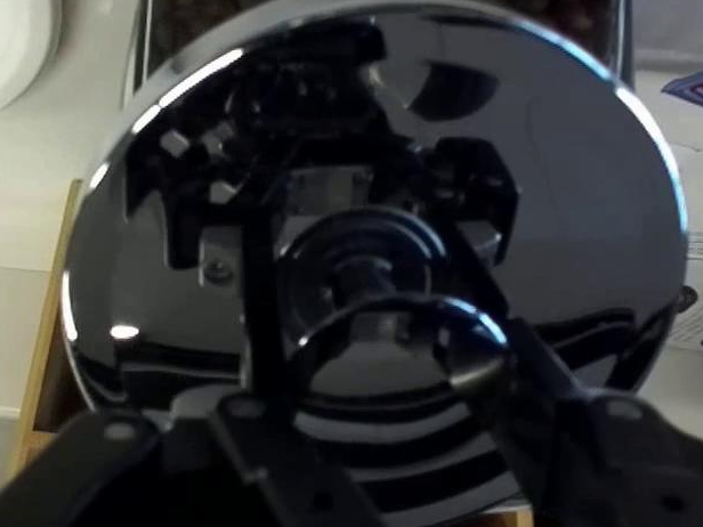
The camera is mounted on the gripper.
Question: depth of the lid at [589, 209]
In centimeters, please. Format: JSON
Answer: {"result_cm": 20}

Question: If I'm looking through this camera, how far away is the spot at [484, 340] in centimeters? Format: JSON
Answer: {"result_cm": 17}

Question: Would you say the spot at [170, 205] lies more than 40 centimeters from where the camera is? Format: JSON
Answer: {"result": false}

Question: distance camera the spot at [531, 108]
In centimeters, please. Format: JSON
Answer: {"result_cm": 19}

Question: The spot at [574, 447] further away than the spot at [239, 475]? Format: JSON
Answer: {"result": true}

